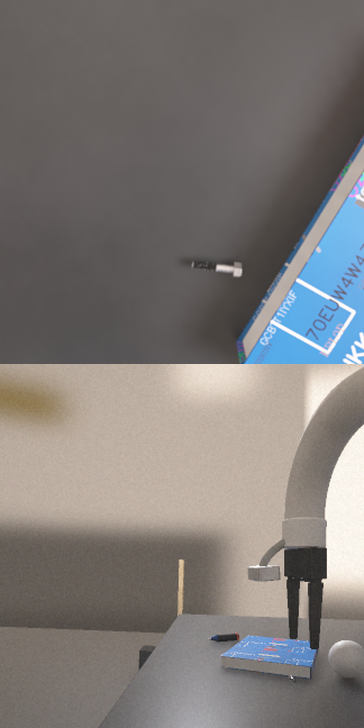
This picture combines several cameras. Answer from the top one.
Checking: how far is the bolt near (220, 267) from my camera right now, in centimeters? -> 17.0 centimeters
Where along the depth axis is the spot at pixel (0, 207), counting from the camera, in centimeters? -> 17.7 centimeters
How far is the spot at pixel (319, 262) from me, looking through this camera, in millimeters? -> 150 millimeters
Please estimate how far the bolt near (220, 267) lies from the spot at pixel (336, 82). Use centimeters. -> 9.9 centimeters
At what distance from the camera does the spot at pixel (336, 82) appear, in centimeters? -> 16.4 centimeters
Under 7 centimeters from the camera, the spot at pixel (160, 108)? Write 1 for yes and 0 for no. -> 0
